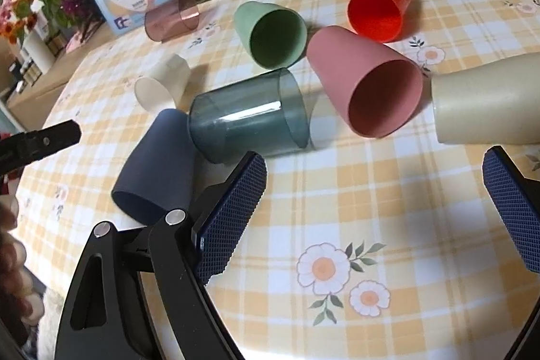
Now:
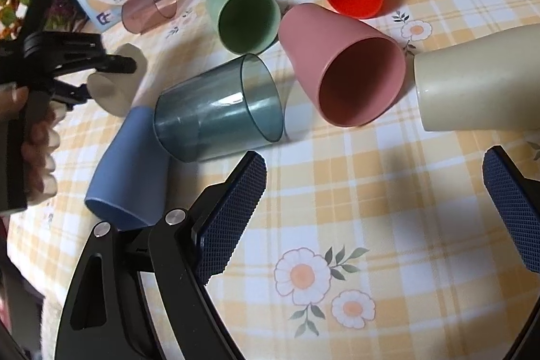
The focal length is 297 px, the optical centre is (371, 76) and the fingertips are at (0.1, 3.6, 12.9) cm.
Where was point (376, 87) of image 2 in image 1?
[395, 104]
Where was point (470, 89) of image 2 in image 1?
[479, 108]
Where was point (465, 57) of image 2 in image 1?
[475, 80]
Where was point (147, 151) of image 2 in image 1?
[176, 151]
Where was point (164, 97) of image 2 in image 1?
[198, 102]
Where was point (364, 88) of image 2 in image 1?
[385, 104]
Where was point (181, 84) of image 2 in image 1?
[214, 92]
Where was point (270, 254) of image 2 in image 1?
[293, 248]
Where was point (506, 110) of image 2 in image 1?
[509, 127]
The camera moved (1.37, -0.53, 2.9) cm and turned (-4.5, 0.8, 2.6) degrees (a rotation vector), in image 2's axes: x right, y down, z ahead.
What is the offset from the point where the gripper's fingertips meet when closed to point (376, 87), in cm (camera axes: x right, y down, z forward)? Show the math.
Match in image 1: (395, 104)
Lens distortion: too large to triangulate
Estimated depth ≈ 23.1 cm
Right of the camera = (x - centre x) * depth / focal length = (376 - 371) * 23.1 / 297 = 0.4 cm
Down from the camera = (y - centre y) * depth / focal length = (87 - 76) * 23.1 / 297 = 0.9 cm
Offset = (right, down, depth) - fingertips = (0.4, 0.9, 23.1) - (0.1, 3.6, 12.9) = (0.3, -2.7, 10.2) cm
Would closing now pinch that exact spot? no
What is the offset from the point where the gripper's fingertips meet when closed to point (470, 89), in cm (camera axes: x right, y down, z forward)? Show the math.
Match in image 1: (479, 108)
Lens distortion: small
Corrected for the turn = (479, 108) rotated by (4.5, -0.8, -2.6) degrees = (475, 80)
Parallax in y = 80 - 89 = -9 px, too small to triangulate
Estimated depth ≈ 16.4 cm
Right of the camera ≈ 5.7 cm
Down from the camera ≈ 0.7 cm
Offset = (right, down, depth) - fingertips = (5.7, 0.7, 16.4) - (0.1, 3.6, 12.9) = (5.6, -2.9, 3.5) cm
Would closing now pinch that exact spot? no
